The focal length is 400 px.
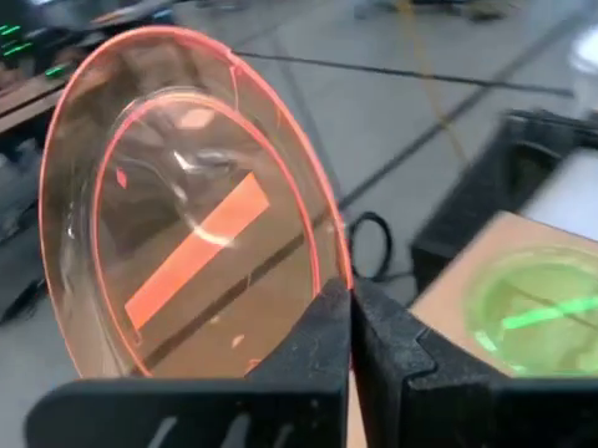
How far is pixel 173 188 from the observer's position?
0.519 feet

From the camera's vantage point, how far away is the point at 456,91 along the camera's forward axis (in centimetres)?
256.5

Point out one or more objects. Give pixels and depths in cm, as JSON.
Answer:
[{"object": "orange plate", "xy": [185, 213], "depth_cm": 15.7}]

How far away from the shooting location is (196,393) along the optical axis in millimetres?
35

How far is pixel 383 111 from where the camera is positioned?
2.62 meters

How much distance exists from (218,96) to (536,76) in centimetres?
282.2

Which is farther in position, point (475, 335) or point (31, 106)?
point (31, 106)

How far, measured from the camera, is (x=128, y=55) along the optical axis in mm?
151

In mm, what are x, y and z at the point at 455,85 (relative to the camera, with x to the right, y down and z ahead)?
(1041, -923, 2634)

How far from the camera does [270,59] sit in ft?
13.34

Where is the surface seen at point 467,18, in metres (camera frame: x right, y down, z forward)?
(1.412, -1.723, 3.298)

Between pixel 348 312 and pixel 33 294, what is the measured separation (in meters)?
2.57

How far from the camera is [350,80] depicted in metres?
3.13

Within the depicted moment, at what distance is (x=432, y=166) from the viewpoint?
2.08m

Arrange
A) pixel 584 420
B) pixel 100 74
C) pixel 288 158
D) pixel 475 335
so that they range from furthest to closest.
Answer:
pixel 475 335 → pixel 100 74 → pixel 288 158 → pixel 584 420

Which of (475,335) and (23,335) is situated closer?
(475,335)

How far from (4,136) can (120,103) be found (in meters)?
2.05

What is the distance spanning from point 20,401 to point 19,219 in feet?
4.83
